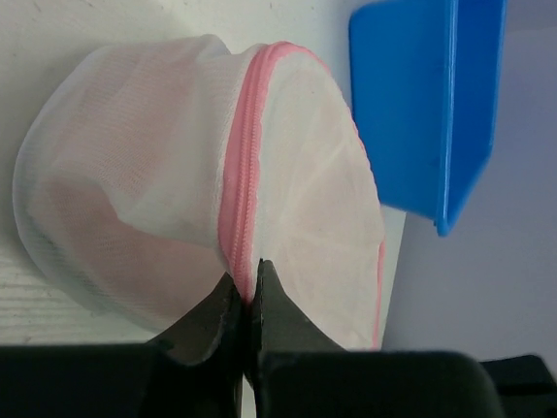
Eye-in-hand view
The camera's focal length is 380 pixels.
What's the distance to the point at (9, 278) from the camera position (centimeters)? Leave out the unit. 19.1
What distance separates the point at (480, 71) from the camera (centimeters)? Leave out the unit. 67.0
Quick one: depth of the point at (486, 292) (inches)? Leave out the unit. 27.6
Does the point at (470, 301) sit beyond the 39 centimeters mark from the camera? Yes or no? yes
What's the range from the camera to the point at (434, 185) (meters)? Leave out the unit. 0.434
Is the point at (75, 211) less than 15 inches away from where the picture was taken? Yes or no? yes
